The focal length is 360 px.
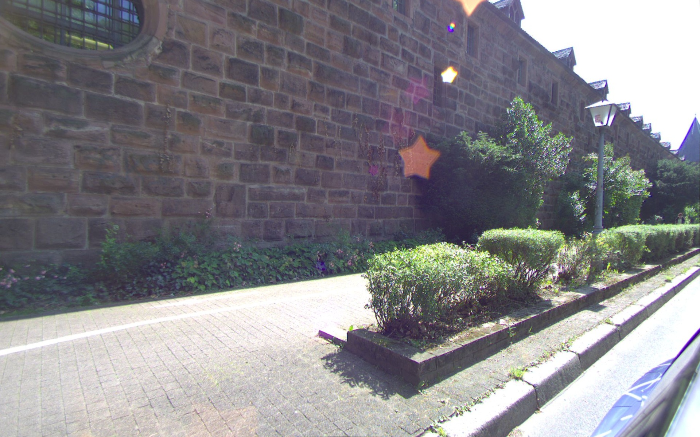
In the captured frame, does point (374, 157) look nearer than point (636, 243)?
No

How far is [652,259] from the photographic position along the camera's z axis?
939 centimetres

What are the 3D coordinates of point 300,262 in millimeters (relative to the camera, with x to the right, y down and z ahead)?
(-858, 872, 6891)

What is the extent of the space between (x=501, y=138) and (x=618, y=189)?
10653 mm

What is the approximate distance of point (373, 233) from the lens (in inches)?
398

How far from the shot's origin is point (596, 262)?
733cm

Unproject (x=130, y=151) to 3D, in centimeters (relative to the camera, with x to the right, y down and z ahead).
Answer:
(-367, -103, 619)

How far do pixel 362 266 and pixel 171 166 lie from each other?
4141mm

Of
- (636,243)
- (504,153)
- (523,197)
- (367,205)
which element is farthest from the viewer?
(523,197)

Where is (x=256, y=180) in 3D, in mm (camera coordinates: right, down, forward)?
(-1890, -706, 7732)

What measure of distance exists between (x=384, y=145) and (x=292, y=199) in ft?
11.2

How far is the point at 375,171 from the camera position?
10.1 m

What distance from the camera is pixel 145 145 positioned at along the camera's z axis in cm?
631

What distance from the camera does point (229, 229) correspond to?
24.1 feet

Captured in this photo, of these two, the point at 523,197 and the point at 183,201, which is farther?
the point at 523,197

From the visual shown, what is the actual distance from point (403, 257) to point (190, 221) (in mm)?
4676

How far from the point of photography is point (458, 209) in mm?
10920

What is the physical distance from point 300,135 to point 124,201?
3859 millimetres

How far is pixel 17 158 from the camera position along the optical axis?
17.2ft

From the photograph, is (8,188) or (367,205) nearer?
(8,188)

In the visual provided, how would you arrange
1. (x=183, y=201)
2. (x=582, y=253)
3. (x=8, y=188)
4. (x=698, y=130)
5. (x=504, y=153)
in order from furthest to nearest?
(x=698, y=130)
(x=504, y=153)
(x=183, y=201)
(x=582, y=253)
(x=8, y=188)

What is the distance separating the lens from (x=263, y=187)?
25.6 ft

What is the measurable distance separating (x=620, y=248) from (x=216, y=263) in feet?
26.8
